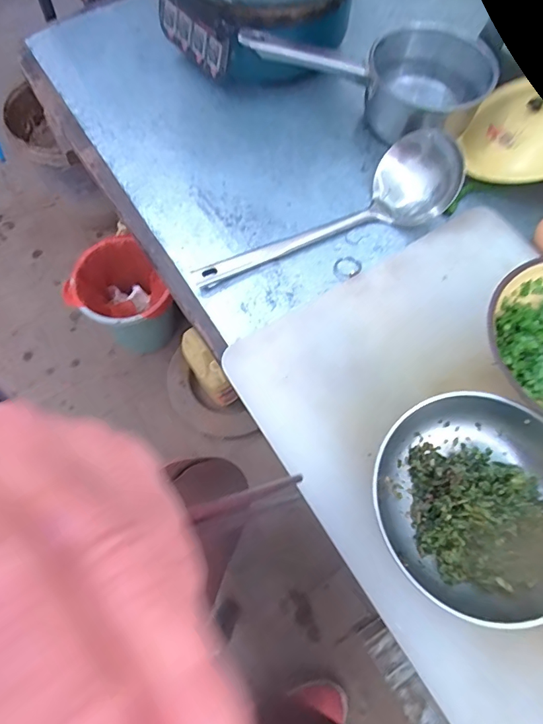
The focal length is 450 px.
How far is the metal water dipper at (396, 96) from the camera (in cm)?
60.5
